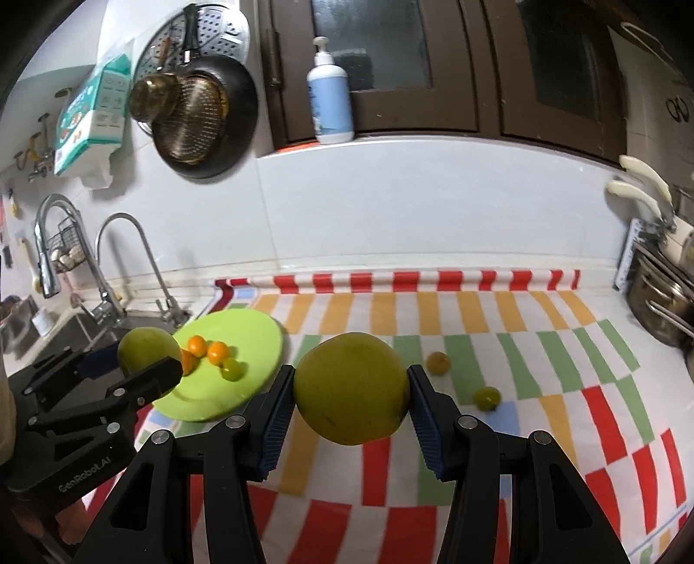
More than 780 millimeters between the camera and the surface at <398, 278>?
No.
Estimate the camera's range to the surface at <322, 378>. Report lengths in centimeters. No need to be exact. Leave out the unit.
10
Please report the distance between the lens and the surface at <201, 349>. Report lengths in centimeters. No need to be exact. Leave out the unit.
34
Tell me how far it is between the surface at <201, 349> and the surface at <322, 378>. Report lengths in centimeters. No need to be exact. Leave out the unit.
33
